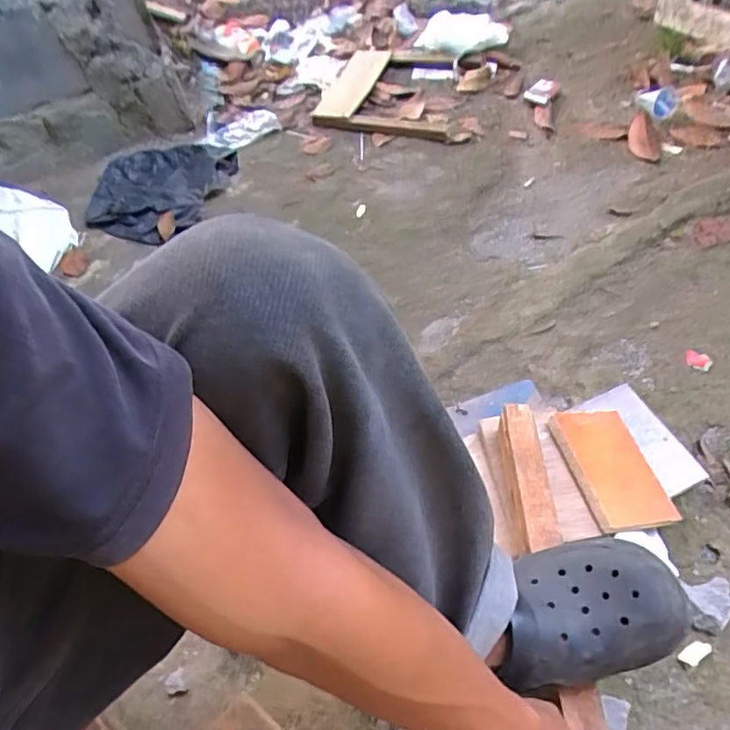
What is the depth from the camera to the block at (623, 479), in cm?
76.1
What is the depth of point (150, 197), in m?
1.308
